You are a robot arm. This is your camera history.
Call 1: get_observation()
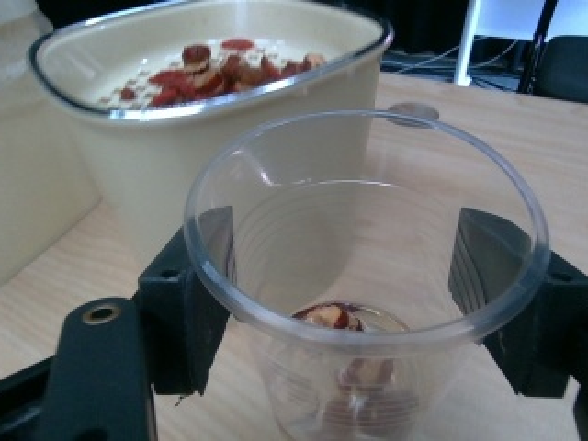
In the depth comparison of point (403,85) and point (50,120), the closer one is point (50,120).
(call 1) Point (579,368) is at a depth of 6.9 centimetres.
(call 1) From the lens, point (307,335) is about 6.1 centimetres away.
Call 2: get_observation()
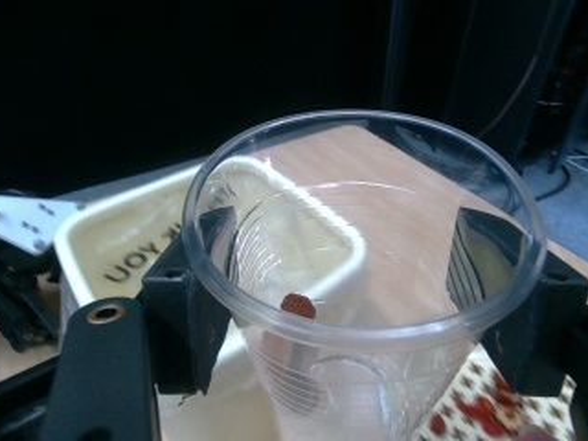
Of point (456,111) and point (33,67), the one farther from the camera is point (456,111).
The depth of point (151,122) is 132.9 centimetres.
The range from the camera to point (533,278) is 6.8 centimetres.
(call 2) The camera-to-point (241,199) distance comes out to 11.0 centimetres.
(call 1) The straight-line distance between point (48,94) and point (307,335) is 13.6 centimetres.
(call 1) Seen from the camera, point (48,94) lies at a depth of 14.3 centimetres.
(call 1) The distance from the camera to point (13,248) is 24.8 centimetres.
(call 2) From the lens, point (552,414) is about 20.4 centimetres away.
